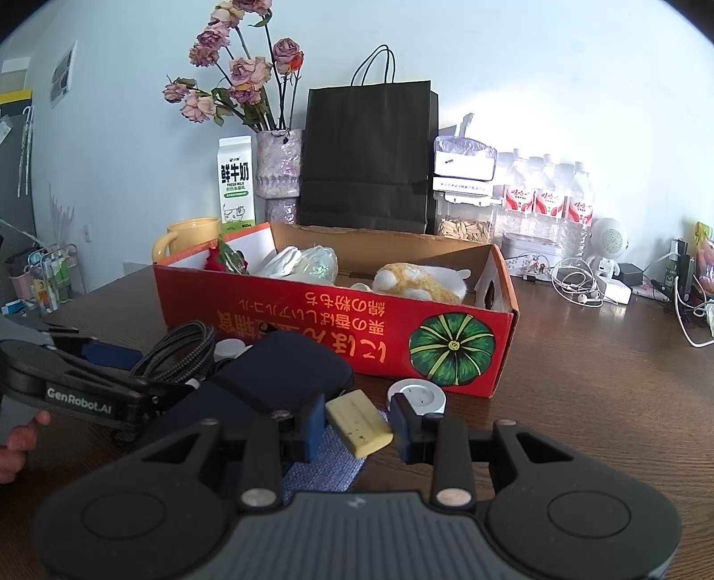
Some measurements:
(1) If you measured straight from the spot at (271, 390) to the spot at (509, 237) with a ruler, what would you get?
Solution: about 19.6 inches
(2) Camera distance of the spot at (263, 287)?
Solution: about 9.8 inches
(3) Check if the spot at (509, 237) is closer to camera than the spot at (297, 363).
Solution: no
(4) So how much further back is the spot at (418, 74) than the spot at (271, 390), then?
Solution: about 14.5 inches
